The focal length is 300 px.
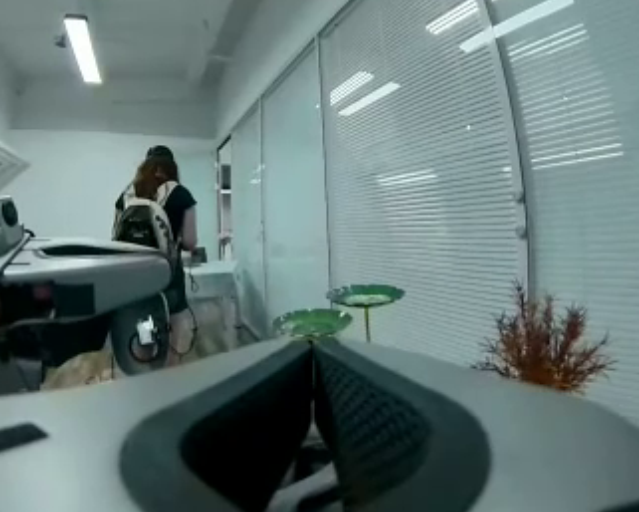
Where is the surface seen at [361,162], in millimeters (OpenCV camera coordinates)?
(210, -455, 1421)

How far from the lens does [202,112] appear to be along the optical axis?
12.906 ft

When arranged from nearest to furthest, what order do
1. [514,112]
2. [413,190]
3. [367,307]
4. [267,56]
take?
[367,307], [514,112], [413,190], [267,56]

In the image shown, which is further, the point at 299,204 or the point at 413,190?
the point at 299,204

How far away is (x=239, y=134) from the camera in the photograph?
3.12 m

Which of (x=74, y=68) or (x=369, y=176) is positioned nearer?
(x=369, y=176)

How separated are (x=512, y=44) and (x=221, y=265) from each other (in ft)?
8.83

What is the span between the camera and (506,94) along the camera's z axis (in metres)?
0.76

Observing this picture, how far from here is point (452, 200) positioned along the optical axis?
1019 mm

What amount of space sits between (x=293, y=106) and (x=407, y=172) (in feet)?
3.97

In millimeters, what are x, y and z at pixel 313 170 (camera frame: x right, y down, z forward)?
(-35, -532, 1820)

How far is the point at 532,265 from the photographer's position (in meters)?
0.81

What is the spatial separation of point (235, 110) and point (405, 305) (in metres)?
2.91

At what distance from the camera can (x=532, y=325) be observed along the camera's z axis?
0.51 m

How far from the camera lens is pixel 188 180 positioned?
158.61 inches

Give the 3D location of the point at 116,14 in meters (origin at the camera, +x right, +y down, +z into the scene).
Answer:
(-2.172, -2.431, 2.114)

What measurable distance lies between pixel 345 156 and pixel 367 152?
7.20 inches

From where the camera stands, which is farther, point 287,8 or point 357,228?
point 287,8

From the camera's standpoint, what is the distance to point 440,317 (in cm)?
113.5

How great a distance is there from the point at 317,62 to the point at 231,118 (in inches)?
77.88

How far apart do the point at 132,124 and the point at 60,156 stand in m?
1.14

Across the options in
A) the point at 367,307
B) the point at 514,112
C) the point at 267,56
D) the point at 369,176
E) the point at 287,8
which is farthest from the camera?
the point at 267,56

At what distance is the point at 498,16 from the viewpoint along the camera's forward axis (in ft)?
2.31
